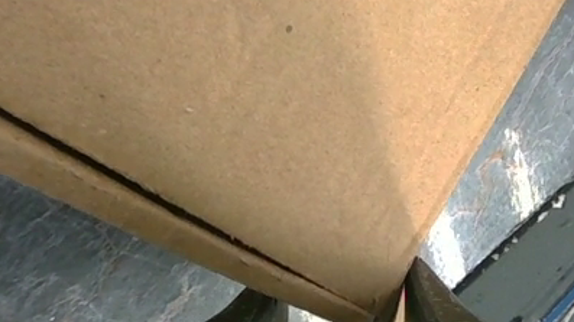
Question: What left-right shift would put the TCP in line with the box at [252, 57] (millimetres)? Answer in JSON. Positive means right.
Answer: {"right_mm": -13}

